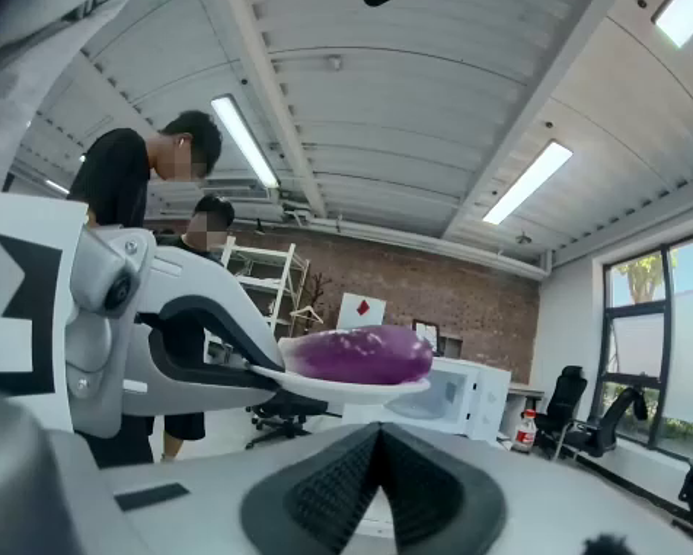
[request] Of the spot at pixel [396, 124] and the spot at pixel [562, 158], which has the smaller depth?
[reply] The spot at pixel [562, 158], by the look of it.
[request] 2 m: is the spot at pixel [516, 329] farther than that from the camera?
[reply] Yes.
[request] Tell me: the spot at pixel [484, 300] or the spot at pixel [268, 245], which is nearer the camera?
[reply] That's the spot at pixel [484, 300].
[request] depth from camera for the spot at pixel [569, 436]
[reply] About 1.00 m from the camera.
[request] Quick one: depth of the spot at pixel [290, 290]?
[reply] About 2.92 m.
